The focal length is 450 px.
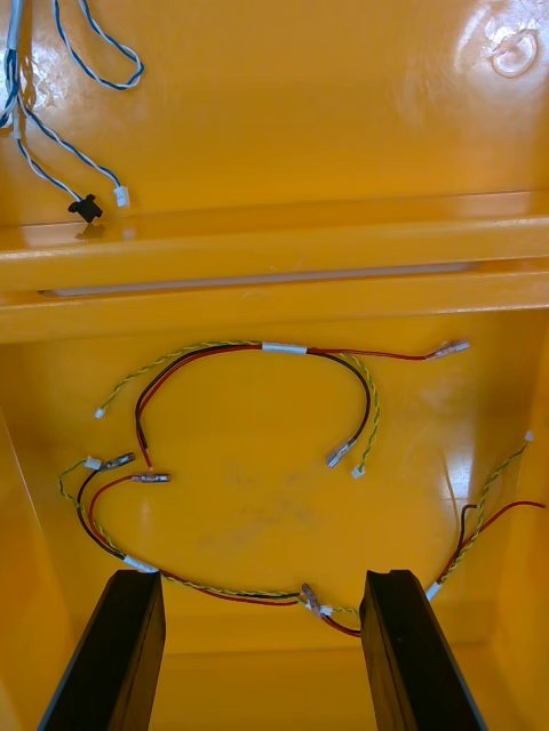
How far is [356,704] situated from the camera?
29.4 cm

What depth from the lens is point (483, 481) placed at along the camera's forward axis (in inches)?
10.73

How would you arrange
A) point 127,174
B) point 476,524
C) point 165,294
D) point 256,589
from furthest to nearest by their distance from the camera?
1. point 256,589
2. point 476,524
3. point 127,174
4. point 165,294

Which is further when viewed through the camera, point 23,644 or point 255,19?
point 23,644

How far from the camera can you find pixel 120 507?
0.278 m

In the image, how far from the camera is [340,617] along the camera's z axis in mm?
315

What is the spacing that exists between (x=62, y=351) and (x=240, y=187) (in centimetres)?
12.6

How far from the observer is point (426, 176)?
0.207 meters

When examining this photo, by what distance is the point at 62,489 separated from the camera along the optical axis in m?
0.272

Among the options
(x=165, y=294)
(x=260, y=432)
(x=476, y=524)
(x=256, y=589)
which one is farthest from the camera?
(x=256, y=589)

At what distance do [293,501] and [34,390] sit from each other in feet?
0.535

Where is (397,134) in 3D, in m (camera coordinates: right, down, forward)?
(0.059, -0.103, 0.200)

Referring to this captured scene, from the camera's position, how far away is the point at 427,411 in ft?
0.834

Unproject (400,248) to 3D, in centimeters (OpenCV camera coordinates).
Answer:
(4.7, -4.1, 15.7)

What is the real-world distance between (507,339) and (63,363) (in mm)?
237

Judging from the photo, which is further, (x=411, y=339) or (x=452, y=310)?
(x=411, y=339)

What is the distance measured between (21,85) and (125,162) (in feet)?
0.168

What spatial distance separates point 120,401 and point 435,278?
0.174m

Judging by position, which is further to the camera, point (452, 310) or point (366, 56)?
point (366, 56)

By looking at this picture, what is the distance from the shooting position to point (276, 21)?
0.183m

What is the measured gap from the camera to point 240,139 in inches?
7.88

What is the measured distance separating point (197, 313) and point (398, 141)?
0.123 m

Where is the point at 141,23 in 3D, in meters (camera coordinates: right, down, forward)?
(-0.051, -0.140, 0.183)
